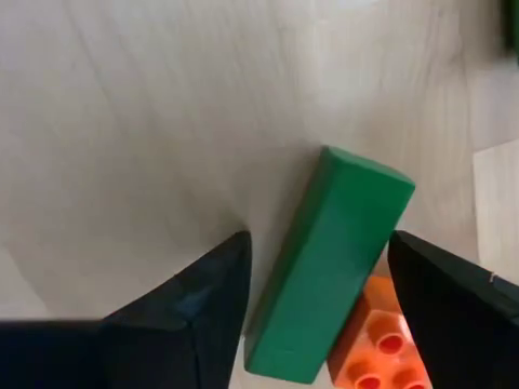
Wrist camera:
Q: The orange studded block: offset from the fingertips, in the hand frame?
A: Right by 0.7 inches, down by 1.2 inches, back by 0.5 inches
